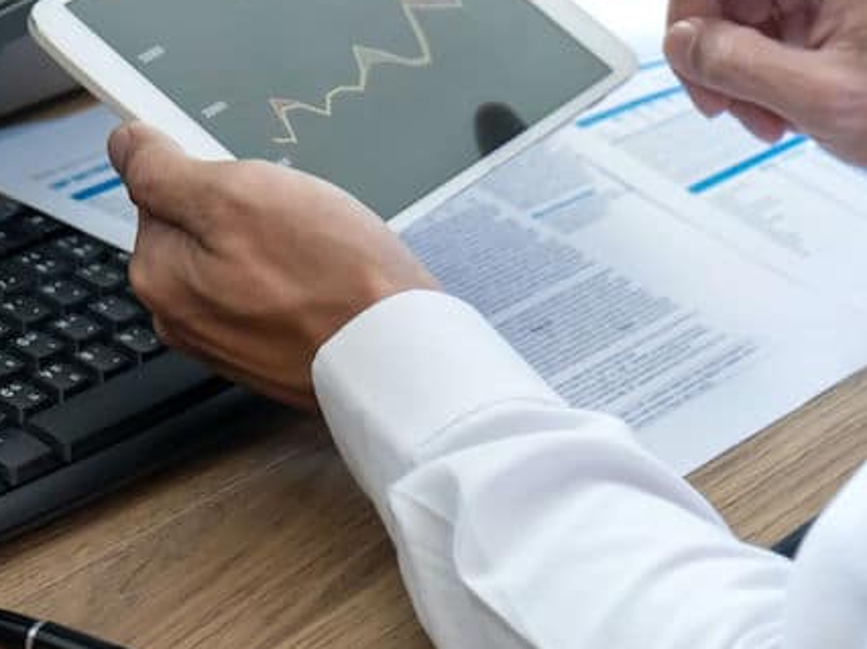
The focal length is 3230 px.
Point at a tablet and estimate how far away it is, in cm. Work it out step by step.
Pixel: (336, 33)
Edge pixels: (35, 9), (633, 62)
Size in the image = sqrt((633 - 35)^2 + (62 - 9)^2) = 600 px
Physical size: about 19.8 cm
Distance from the camera = focal length * physical size / size in the image = 3230 * 19.8 / 600 = 106.6 cm
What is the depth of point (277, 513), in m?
0.969
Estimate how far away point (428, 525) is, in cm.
90.6
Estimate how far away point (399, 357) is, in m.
0.938
